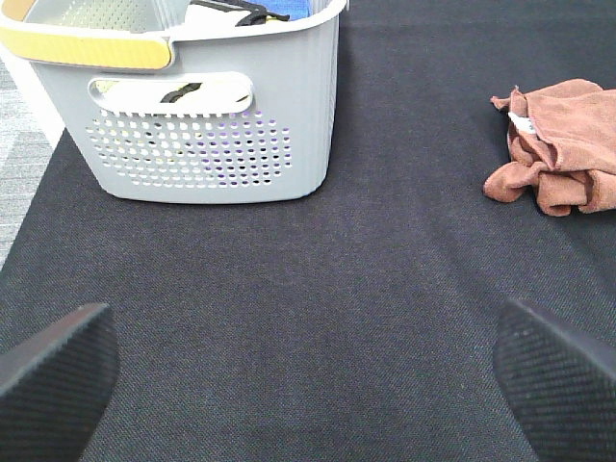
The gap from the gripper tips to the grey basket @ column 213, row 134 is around 0.280 metres.
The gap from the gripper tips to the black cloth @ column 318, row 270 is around 0.283 metres.
